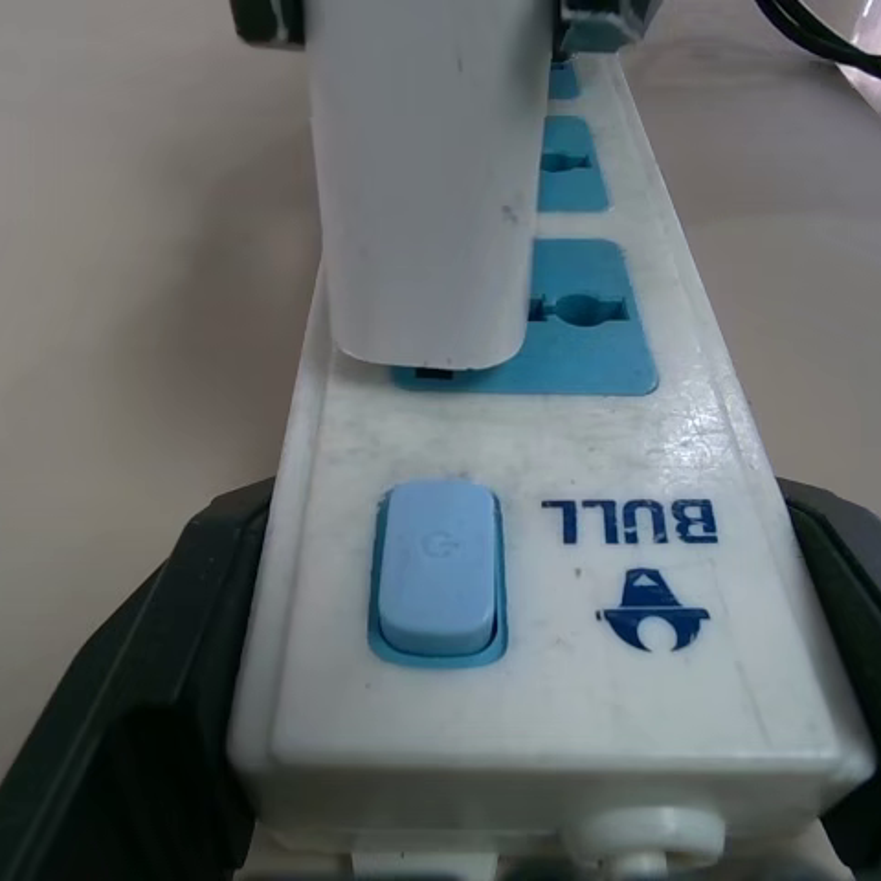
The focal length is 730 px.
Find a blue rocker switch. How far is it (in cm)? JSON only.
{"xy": [439, 573], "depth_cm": 6.9}
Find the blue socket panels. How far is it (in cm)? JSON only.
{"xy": [593, 314], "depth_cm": 10.2}
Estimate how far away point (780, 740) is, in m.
0.063
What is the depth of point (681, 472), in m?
0.081
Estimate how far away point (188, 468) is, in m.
0.120
